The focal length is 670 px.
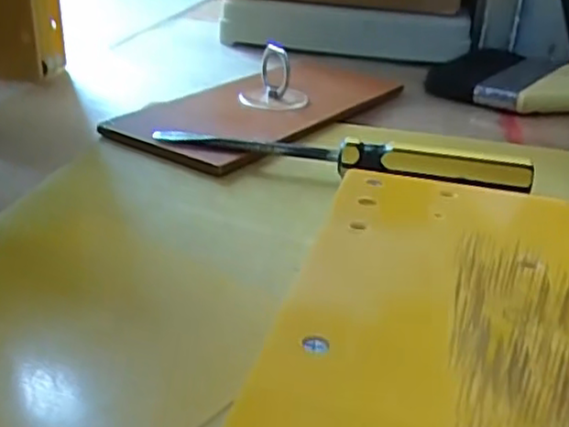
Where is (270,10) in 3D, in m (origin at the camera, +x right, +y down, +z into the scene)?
(-0.011, -0.156, 0.512)

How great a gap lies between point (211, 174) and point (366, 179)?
9.8cm

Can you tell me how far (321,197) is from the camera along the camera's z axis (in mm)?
291

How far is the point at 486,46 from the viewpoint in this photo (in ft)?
1.642

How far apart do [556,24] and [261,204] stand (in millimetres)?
315

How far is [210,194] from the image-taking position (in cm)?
28.5

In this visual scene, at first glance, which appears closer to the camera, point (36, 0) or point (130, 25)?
point (36, 0)

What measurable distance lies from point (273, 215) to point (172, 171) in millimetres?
57

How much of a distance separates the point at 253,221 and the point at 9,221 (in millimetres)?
96

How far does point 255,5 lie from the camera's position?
519mm

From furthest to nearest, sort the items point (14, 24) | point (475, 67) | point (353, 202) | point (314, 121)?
point (475, 67), point (14, 24), point (314, 121), point (353, 202)

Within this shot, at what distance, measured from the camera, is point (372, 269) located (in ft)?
0.577

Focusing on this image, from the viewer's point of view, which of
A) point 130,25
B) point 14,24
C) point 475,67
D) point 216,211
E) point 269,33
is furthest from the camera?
point 130,25

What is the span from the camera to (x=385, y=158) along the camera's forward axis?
0.965ft

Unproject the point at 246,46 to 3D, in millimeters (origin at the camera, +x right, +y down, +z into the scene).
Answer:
(-30, -131, 523)

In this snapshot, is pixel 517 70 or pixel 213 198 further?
pixel 517 70

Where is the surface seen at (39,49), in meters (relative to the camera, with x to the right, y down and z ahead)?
(-0.158, -0.105, 0.425)

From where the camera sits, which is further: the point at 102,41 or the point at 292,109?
the point at 102,41

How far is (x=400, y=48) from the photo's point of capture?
1.647 feet

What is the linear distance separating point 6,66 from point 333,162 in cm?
24.7

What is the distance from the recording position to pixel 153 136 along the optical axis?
322mm

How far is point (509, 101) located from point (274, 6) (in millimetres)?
196

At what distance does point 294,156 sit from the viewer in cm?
31.0
